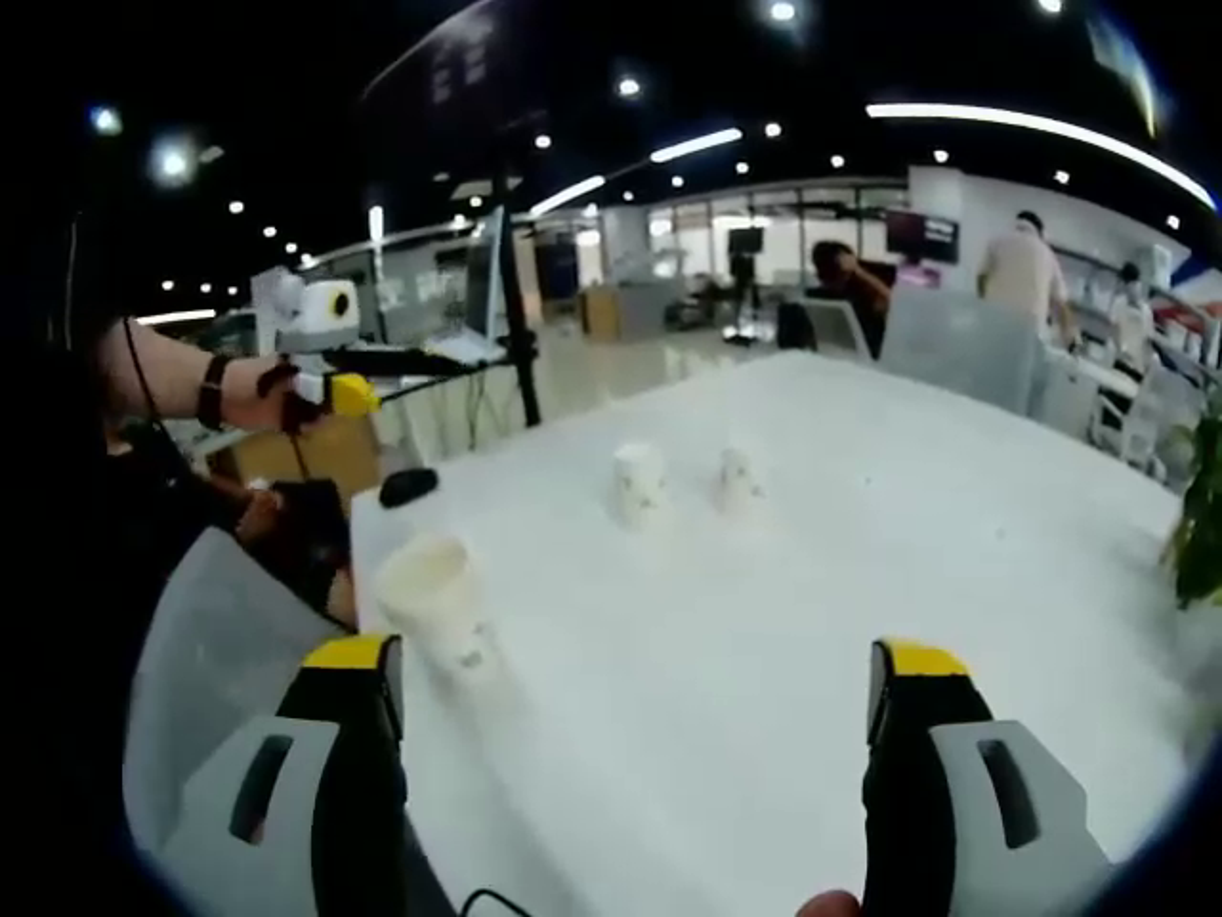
Q1. Measure the width of the cup at x=642, y=501 from the image. In centimetres, please.
A1. 5.0 cm.

Q2. distance from camera to the cup at x=642, y=501, in centimetres?
A2. 40.7 cm.

Q3. Let me know the length of the cup at x=642, y=501. In centimetres, please.
A3. 9.0 cm.

